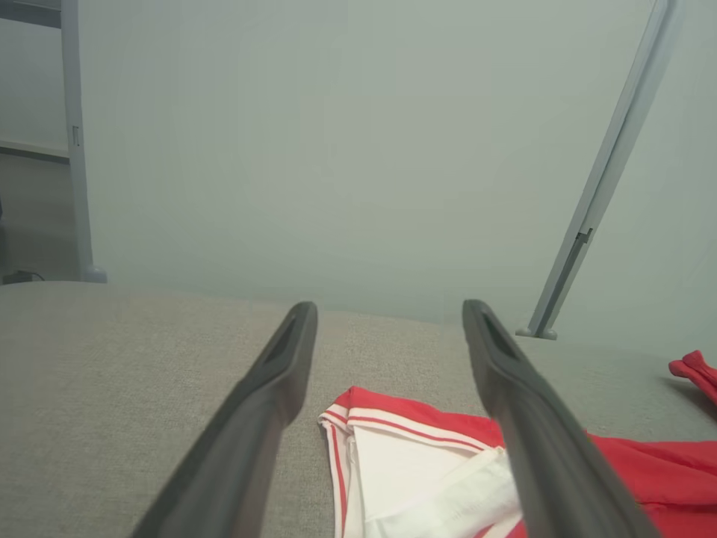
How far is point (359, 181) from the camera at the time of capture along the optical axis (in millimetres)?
722

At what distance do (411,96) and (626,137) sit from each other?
17.74 inches

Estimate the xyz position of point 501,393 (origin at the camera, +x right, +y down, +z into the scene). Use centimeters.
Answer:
(3.0, 2.6, 7.3)

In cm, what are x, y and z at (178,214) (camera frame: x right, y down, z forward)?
(-34.4, -10.5, 74.2)

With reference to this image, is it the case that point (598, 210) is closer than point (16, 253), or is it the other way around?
point (598, 210)

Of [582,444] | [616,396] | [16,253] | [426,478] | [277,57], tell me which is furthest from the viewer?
[16,253]

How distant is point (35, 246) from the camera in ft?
4.854

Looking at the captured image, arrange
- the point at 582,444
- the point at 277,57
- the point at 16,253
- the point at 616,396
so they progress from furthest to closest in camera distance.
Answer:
the point at 16,253
the point at 277,57
the point at 616,396
the point at 582,444

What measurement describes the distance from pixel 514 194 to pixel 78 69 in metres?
0.813

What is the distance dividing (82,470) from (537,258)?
814 millimetres

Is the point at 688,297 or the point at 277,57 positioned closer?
the point at 277,57

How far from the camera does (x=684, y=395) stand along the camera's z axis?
0.428 m

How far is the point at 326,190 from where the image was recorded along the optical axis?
2.390 ft

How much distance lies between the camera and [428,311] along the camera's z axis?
82.7 centimetres

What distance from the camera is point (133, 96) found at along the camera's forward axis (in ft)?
2.182

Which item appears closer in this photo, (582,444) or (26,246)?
(582,444)

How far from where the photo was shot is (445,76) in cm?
65.9

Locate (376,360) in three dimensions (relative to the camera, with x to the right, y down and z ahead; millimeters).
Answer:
(20, 99, 391)

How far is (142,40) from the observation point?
634 millimetres

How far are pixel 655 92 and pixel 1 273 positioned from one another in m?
1.879

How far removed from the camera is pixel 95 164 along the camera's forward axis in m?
0.709

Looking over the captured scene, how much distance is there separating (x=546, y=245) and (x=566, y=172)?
0.521 feet

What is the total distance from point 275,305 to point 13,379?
253mm
